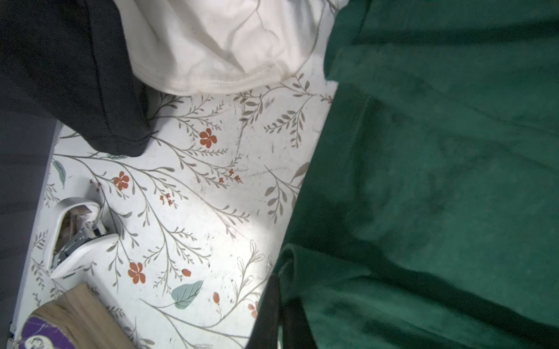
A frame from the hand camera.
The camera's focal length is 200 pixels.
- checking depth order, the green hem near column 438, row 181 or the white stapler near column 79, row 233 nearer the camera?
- The green hem.
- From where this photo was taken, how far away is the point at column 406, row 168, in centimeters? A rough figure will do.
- About 11 cm.
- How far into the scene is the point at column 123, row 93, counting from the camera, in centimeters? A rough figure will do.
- About 12 cm.
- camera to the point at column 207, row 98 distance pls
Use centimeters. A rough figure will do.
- About 15 cm.
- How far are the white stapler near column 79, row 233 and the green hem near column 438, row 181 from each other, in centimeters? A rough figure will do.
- About 26 cm.
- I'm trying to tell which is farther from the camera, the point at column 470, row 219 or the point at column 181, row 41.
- The point at column 181, row 41.
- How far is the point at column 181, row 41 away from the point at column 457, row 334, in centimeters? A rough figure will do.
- About 24 cm.
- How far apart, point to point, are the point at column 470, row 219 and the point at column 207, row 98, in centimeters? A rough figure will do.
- About 19 cm.
